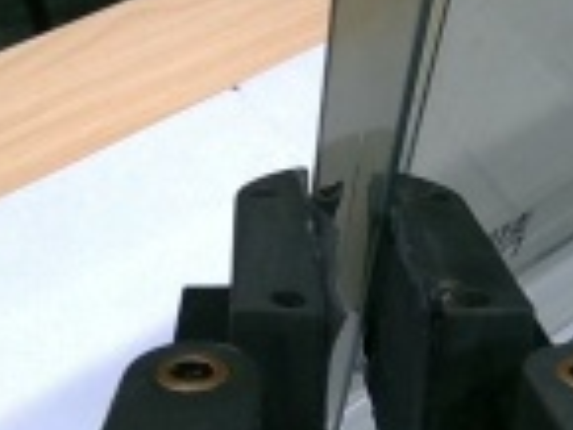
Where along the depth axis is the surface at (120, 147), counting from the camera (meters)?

Close to 0.273m.

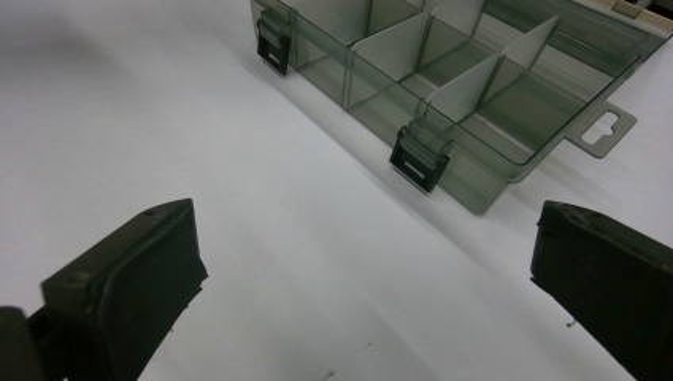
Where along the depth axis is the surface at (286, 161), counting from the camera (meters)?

Close to 0.180m.

